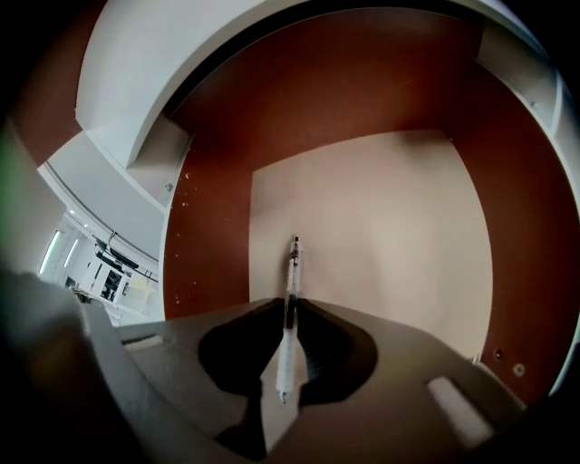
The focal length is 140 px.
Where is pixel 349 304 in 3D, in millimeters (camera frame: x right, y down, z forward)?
(55, 69, 115)

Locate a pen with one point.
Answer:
[292,267]

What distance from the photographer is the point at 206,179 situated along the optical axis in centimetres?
11.8

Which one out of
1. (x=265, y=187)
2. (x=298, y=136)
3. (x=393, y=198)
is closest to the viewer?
(x=393, y=198)

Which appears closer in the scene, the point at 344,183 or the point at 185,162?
the point at 185,162

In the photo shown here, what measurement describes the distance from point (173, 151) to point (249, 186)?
0.10 m

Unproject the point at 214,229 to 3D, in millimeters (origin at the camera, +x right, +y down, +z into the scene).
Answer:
(-75, -1, 123)

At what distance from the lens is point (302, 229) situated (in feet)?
0.47

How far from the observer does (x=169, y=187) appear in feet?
0.30

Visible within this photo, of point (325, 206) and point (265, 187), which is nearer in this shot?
point (325, 206)

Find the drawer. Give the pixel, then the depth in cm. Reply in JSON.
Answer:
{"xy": [213, 236], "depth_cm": 12.2}

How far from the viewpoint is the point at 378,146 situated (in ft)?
0.40

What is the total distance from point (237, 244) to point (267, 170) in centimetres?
10.4

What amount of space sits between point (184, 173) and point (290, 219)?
115 mm

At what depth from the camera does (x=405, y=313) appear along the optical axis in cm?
9.2

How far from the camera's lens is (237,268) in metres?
0.14

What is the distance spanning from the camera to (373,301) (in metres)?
0.11

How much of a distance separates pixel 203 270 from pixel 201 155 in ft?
0.37

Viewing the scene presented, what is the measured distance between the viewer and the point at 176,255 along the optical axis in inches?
3.46
